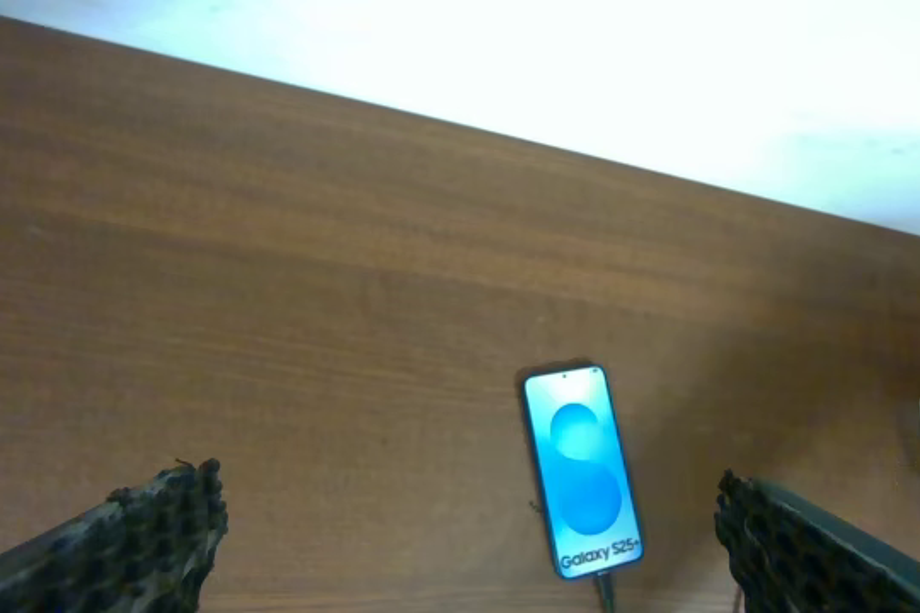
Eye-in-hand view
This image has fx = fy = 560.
Q: How far off is the phone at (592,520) from the hand's fingertips (cm)? Digits only.
A: 37.6
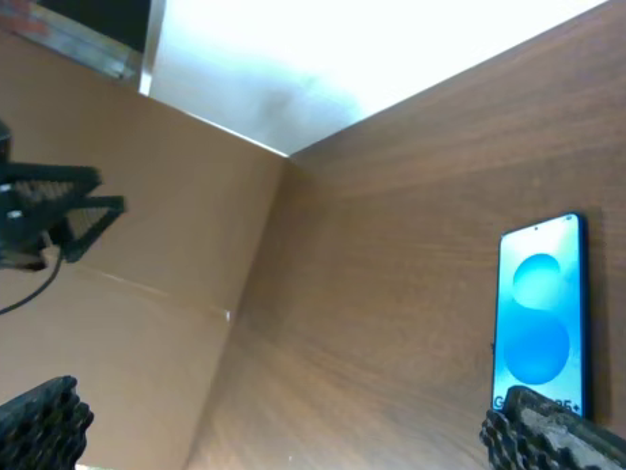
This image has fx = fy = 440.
Q: How far off is the phone from the hand's fingertips (cm)? Digits only.
A: 29.7
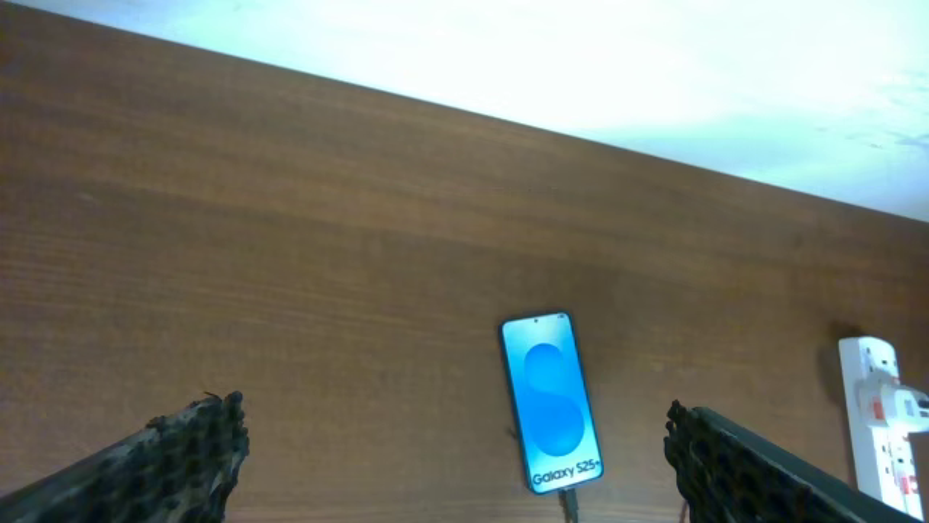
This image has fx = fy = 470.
Q: How far off is the phone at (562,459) from the hand's fingertips (cm)? Digits only.
A: 38.0
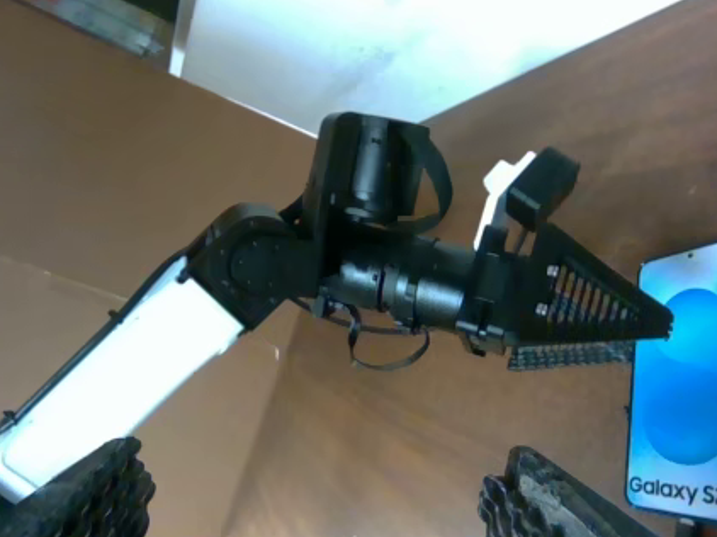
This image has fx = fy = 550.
Q: How far off is the phone from the hand's fingertips (cm)? Digits only.
A: 29.5
